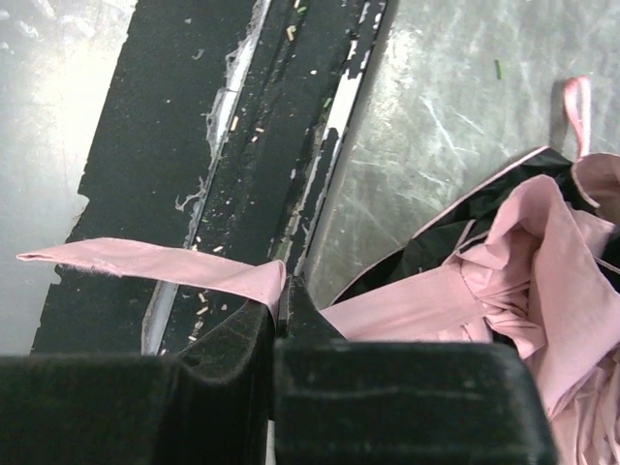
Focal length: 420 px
Where in the image can you see a strap? If it isn't there, say None.

(143, 261)

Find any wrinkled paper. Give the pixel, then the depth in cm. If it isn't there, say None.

None

Is the camera closer to the spot at (74, 47) than to the spot at (32, 376)?

No.

Estimate the distance that separates the spot at (173, 230) and the spot at (27, 109). Tell me briefly.

That's roughly 8.1 cm.

